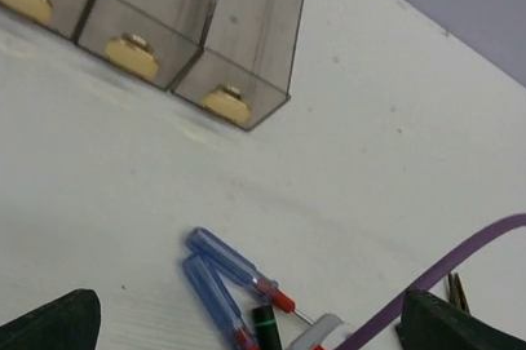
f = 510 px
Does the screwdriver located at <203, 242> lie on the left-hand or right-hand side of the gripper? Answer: Going by the photo, left.
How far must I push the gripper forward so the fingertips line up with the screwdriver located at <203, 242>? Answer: I'd say 15.9 centimeters.
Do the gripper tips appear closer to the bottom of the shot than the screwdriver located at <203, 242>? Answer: Yes.
